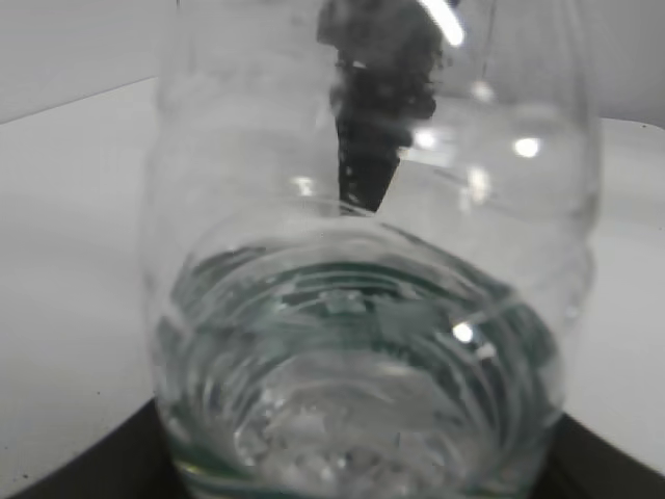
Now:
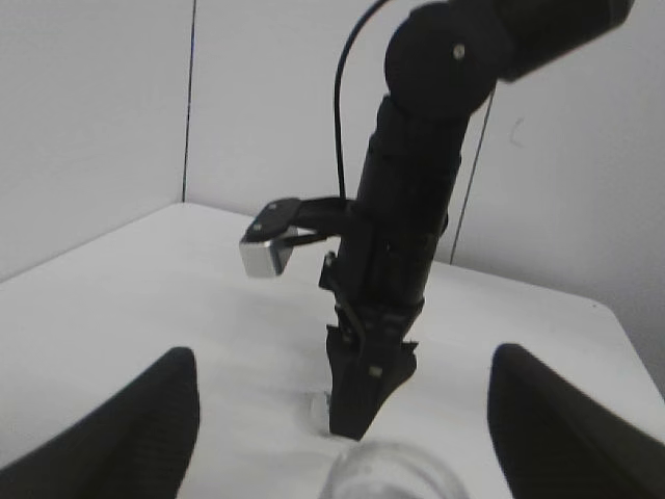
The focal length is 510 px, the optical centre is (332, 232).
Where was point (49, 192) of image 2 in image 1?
[23, 42]
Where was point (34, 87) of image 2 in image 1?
out of view
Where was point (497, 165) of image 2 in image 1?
out of view
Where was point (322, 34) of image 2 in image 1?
out of view
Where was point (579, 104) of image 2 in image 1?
out of view
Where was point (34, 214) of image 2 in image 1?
[10, 66]
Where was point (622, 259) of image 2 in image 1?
out of view
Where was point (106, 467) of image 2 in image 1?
on the gripper
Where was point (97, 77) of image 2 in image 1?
out of view
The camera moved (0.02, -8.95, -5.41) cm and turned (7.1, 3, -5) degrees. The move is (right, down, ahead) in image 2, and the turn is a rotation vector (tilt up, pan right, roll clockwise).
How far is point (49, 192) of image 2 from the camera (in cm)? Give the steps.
Match in image 1: (23, 42)
Lens distortion: small
Corrected for the turn = (23, 42) rotated by (-7.1, -3, 5) degrees = (14, 80)
Parallax in y = 80 - 192 = -112 px
Pixels from centre = 80 - 232 = -152 px
Depth = (focal length * move down - pixels from centre * move ahead) / parallax = (510 * (-8.95) - (-152) * (-5.41)) / (-112) = (-4564.5 - 822.32) / (-112) = -5386.82 / (-112) = 48.1 cm
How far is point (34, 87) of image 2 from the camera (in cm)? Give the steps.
Match in image 1: out of view, so can't triangulate
Depth by eye: about 45.0 cm
